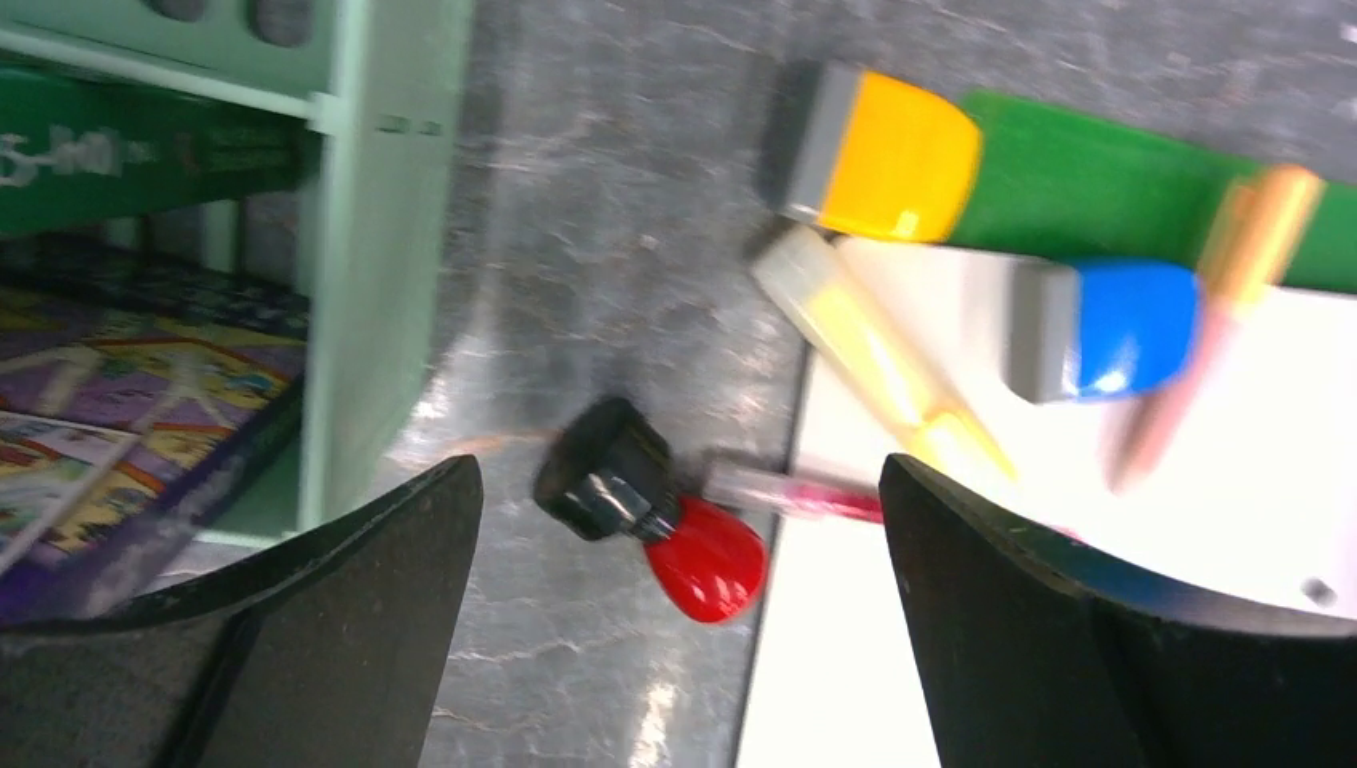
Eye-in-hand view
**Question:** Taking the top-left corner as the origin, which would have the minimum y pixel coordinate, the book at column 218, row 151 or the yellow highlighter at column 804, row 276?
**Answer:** The book

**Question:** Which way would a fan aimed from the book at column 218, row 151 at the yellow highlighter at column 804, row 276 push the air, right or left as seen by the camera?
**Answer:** Right

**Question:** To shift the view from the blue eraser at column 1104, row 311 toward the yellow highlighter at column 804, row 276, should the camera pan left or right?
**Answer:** Left

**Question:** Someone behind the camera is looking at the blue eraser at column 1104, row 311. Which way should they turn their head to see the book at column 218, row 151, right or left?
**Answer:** Left

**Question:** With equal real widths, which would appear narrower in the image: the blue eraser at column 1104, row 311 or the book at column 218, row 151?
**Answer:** The blue eraser

